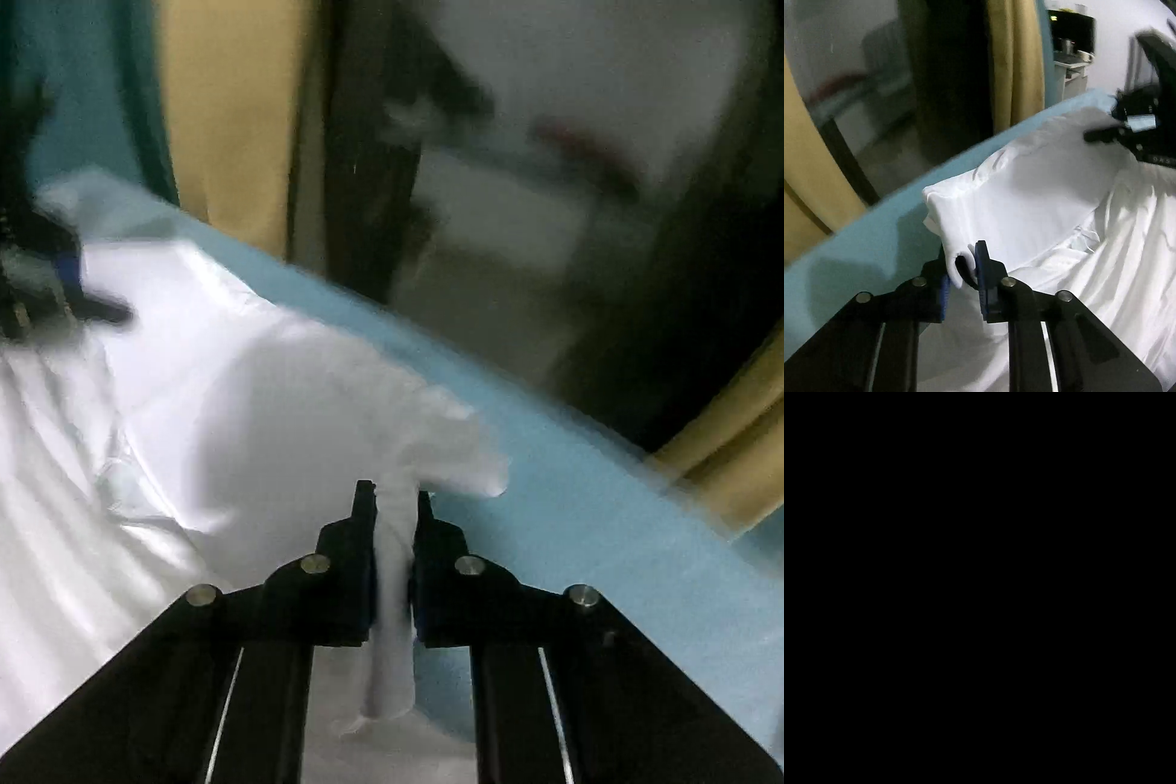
Query: i need the depth for the white garment at pixel (x=1041, y=196)
a: 4.3 cm
b: 17.6 cm
c: 8.7 cm
Result: b
Query: Of the blue worktop at pixel (x=850, y=241) and the spot at pixel (x=843, y=217), which sits deeper in the scene?
a: the blue worktop at pixel (x=850, y=241)
b: the spot at pixel (x=843, y=217)
Result: b
Query: depth check: the spot at pixel (x=1022, y=92) vs the spot at pixel (x=806, y=238), which is farther
a: the spot at pixel (x=1022, y=92)
b: the spot at pixel (x=806, y=238)
Result: a
Query: What is the depth value of the spot at pixel (x=1122, y=208)?
a: 6.6 cm
b: 16.6 cm
c: 10.4 cm
Result: b
Query: Of the two, the spot at pixel (x=1100, y=190) and the spot at pixel (x=994, y=281), which one is farther back?
a: the spot at pixel (x=1100, y=190)
b: the spot at pixel (x=994, y=281)
Result: a
Query: The spot at pixel (x=995, y=100) — depth?
a: 50.1 cm
b: 71.9 cm
Result: b
